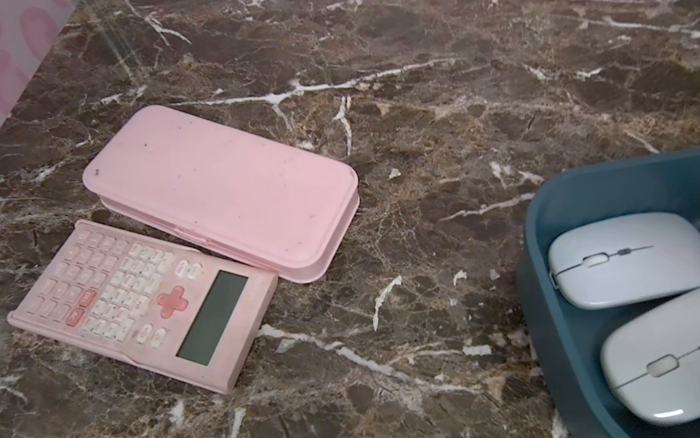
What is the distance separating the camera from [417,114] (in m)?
0.363

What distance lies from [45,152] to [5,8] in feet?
0.696

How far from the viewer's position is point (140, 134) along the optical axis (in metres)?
0.334

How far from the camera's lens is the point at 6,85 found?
0.473 meters

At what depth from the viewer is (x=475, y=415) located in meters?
0.217

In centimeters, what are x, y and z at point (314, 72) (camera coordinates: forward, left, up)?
(41.0, 3.3, 13.3)

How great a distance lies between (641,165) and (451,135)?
0.496 ft

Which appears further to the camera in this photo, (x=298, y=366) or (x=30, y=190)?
(x=30, y=190)

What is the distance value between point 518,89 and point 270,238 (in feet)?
0.876

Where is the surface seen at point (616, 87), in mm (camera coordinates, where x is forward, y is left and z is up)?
(359, -251, 115)

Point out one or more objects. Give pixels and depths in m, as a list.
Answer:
- pink calculator [147, 300]: 0.266 m
- flat pink case [226, 190]: 0.294 m

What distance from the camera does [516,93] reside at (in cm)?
36.6

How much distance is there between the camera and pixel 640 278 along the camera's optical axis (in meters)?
0.227

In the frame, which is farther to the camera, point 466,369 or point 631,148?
point 631,148

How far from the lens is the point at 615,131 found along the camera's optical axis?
32.8 centimetres

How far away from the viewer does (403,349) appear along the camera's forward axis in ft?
0.801

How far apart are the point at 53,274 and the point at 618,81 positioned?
492 mm

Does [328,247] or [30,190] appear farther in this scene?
[30,190]
